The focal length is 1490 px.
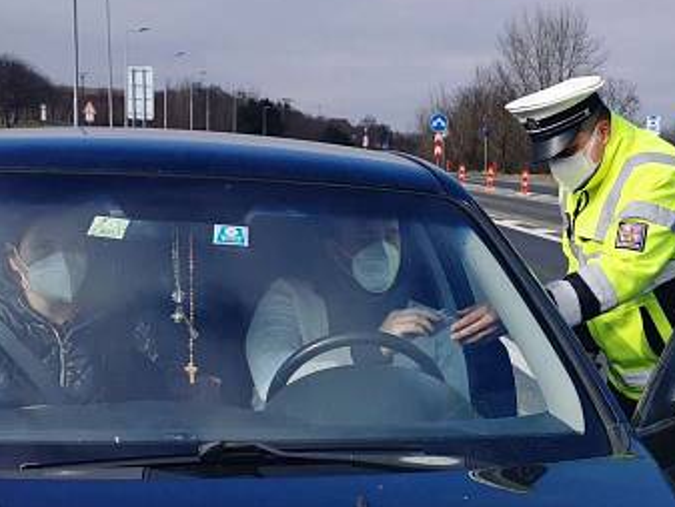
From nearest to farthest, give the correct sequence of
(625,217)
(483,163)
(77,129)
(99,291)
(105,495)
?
1. (105,495)
2. (99,291)
3. (77,129)
4. (625,217)
5. (483,163)

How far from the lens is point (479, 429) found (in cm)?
273

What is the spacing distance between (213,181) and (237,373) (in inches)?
20.1

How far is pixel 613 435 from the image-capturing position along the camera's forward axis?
272 cm

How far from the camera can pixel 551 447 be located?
2.67 m

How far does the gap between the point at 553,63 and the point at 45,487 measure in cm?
7674

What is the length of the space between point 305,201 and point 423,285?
1.15ft

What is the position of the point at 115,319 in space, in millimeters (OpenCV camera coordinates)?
(-430, 129, 2927)

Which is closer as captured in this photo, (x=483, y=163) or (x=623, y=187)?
(x=623, y=187)

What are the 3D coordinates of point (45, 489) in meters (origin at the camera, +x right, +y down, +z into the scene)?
(-0.46, 0.37, 2.37)

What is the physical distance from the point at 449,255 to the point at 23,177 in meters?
0.94

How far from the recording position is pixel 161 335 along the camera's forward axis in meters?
2.88

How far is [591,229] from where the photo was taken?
15.4ft

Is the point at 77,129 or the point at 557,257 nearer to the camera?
the point at 77,129

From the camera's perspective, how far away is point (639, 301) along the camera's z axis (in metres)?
4.48

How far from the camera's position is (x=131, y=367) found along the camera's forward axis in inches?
110

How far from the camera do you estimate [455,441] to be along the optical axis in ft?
8.72

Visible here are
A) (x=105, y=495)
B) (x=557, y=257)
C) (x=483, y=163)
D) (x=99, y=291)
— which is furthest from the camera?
(x=483, y=163)

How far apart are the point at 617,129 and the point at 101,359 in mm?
2563

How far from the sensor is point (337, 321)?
3.16m

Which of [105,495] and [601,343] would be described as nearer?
[105,495]

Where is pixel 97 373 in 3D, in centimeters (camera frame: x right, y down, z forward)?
(-45, 23, 281)

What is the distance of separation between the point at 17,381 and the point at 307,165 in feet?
2.80
